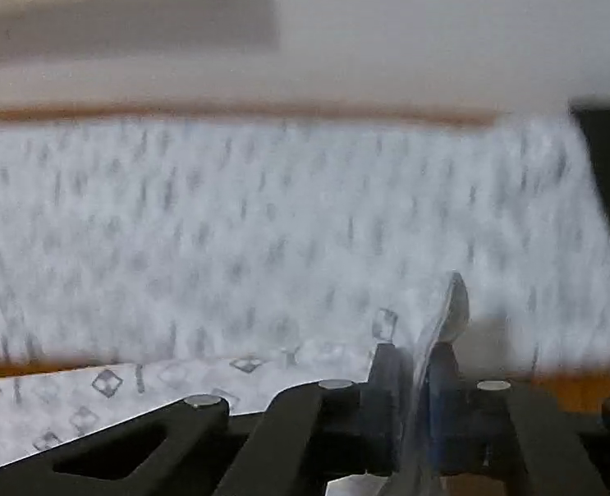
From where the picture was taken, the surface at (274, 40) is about 38 centimetres away.
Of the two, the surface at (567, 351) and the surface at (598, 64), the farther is the surface at (598, 64).
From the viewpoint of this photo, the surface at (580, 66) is 34 centimetres away.
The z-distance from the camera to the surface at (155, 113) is 42 centimetres.
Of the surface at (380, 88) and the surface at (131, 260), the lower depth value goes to the surface at (131, 260).
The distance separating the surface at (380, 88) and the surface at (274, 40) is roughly 8 centimetres.
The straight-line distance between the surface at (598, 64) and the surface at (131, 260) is 30 centimetres.
